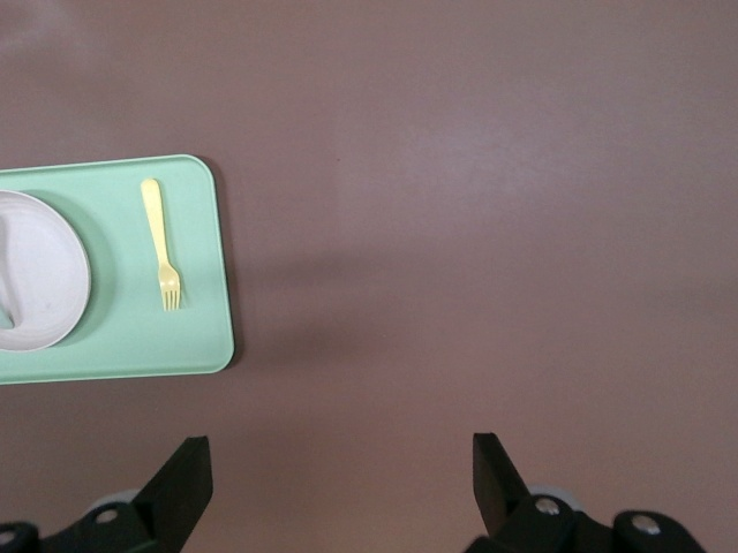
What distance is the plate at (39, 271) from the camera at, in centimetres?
54.7 cm.
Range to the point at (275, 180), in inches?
20.4 in.
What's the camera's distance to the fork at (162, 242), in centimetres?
53.4 cm.
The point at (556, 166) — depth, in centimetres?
49.9 cm.
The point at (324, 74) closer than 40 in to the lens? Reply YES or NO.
YES.
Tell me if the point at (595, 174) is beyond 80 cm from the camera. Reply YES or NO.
NO.
